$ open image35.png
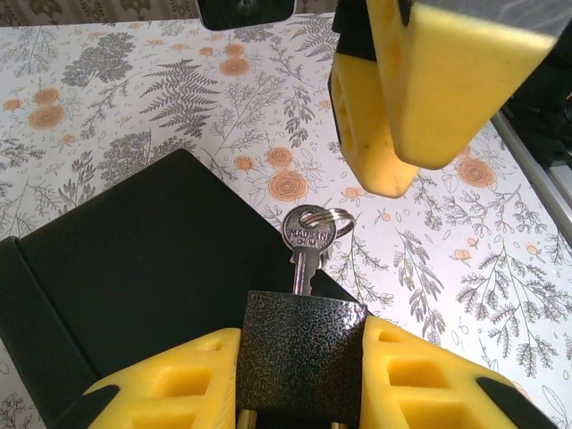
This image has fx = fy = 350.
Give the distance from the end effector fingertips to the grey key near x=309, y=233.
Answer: About 3.0 cm
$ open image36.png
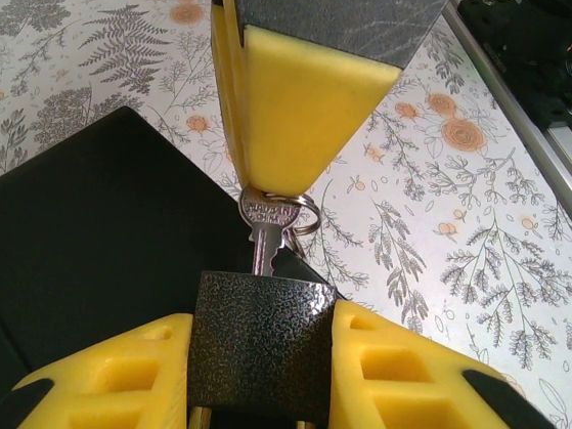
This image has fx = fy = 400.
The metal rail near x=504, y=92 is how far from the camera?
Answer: About 40.5 cm
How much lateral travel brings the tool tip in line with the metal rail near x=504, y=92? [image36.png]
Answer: Right by 26.0 cm
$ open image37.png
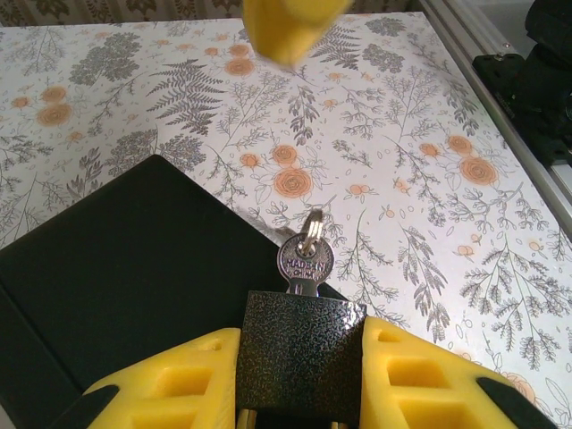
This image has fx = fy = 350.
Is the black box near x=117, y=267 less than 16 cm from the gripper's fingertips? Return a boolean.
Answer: True
